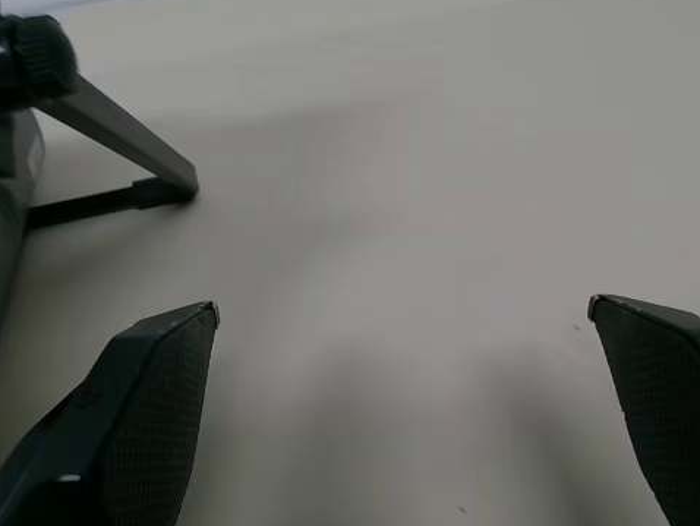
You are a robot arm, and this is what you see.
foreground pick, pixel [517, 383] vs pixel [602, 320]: Pixel [602, 320]
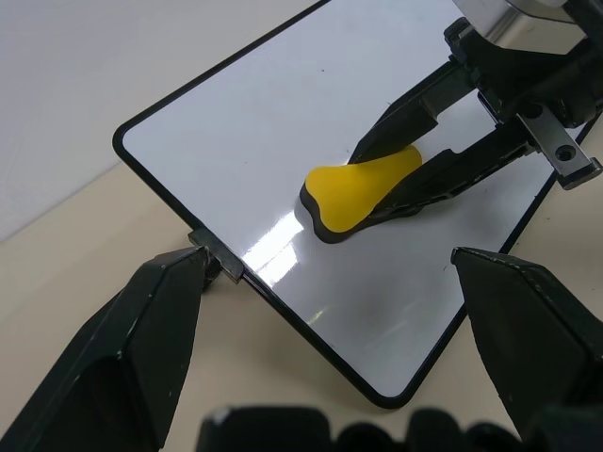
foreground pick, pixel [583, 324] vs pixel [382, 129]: Pixel [583, 324]
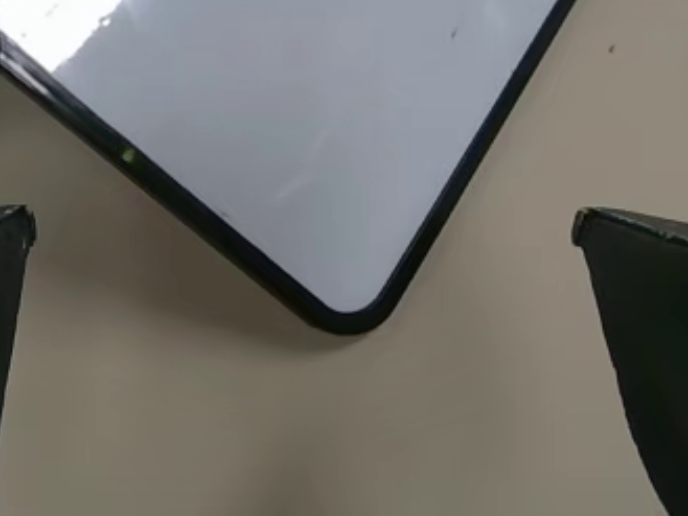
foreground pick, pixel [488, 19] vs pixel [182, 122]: Pixel [182, 122]
